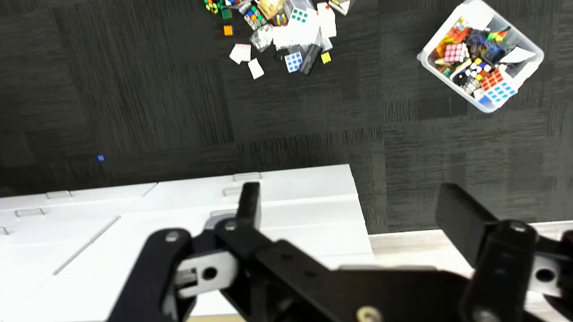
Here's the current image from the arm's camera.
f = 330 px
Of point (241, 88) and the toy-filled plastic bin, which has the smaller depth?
Comparing how far point (241, 88) and the toy-filled plastic bin are from the camera, the nearer is the toy-filled plastic bin.

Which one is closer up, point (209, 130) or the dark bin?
I can't tell, because I don't see any dark bin.

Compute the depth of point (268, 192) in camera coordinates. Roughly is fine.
The camera depth at point (268, 192) is 112 cm.

